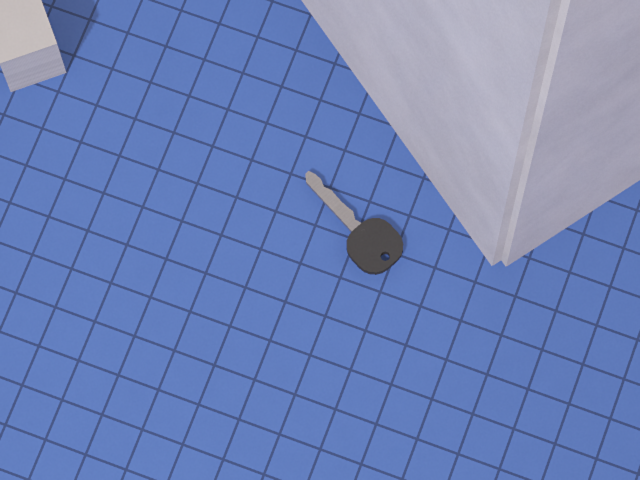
**Question:** Guess how far the key at (x=363, y=234) is from the lens.
**Answer:** 95.3 centimetres

**Question:** Estimate depth: the surface at (x=95, y=73).
**Answer:** 97.9 centimetres

**Question:** need distance the key at (x=363, y=234) to the surface at (x=391, y=123)
**Answer:** 5.1 centimetres

**Question:** Please compute the straight-line distance between the surface at (x=638, y=131) and the surface at (x=95, y=73).
**Answer:** 24.3 centimetres

**Question:** Is the surface at (x=503, y=214) out past 50 centimetres from the camera? (Y/N)
**Answer:** Y

**Question:** 50 centimetres — is the surface at (x=552, y=263) closer than that to the camera? (Y/N)
**Answer:** N

